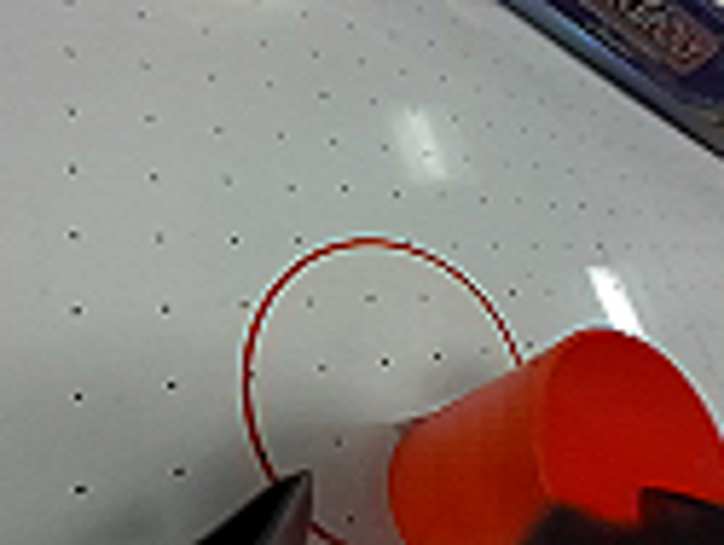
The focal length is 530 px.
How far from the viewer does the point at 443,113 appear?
0.282 metres

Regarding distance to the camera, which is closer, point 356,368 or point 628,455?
point 628,455

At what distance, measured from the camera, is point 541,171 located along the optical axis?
29.9 centimetres

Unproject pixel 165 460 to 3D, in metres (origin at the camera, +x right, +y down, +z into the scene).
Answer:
(-0.058, 0.056, 0.159)

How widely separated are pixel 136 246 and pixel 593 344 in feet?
0.488

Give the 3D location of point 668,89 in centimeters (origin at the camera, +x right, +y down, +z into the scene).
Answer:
(22.4, -13.3, 37.3)

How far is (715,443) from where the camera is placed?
0.463 ft

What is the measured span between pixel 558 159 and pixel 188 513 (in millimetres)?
268

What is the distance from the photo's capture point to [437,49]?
0.998 ft

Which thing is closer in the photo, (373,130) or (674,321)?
(373,130)

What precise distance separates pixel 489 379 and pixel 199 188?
0.459ft

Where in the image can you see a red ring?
[367,350]

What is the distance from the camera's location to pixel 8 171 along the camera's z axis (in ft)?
0.572

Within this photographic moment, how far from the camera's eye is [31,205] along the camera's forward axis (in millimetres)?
173

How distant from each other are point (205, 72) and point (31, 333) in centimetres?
12.5

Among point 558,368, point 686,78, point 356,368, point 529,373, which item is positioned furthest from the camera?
point 686,78

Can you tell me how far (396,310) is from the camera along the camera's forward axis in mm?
216

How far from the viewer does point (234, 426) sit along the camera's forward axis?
171 mm
